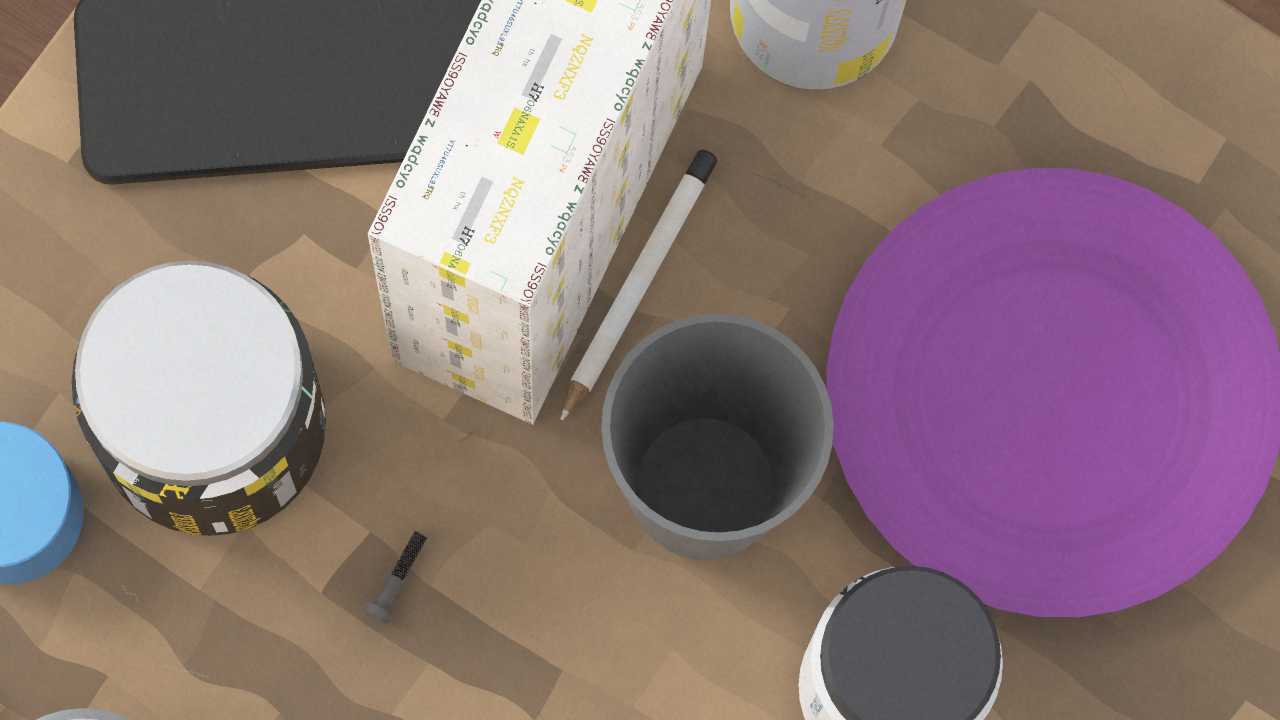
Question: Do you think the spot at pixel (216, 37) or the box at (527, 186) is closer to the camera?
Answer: The box at (527, 186).

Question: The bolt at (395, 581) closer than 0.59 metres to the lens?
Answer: No.

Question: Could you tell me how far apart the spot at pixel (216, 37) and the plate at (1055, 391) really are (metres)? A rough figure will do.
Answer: 0.3 metres.

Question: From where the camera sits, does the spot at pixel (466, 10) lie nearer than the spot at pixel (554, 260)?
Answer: No.

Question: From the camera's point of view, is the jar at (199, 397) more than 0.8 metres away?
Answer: Yes.

